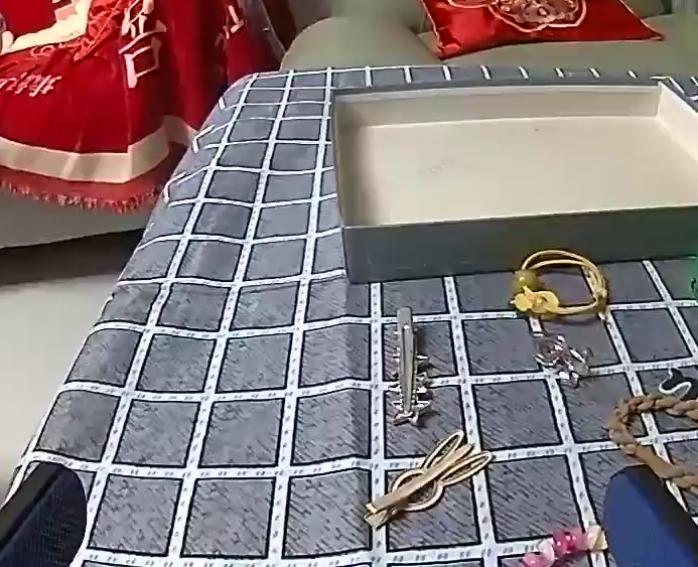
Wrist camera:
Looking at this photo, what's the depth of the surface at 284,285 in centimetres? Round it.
I'd say 34cm.
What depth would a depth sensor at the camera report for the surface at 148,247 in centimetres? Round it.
Approximately 37cm.
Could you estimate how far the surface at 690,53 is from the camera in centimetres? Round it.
Roughly 90cm.
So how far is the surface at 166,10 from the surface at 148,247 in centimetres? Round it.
It comes to 69cm.
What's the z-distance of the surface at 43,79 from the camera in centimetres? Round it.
Depth: 103cm.
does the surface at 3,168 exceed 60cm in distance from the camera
Yes.
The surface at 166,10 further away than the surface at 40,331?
No.
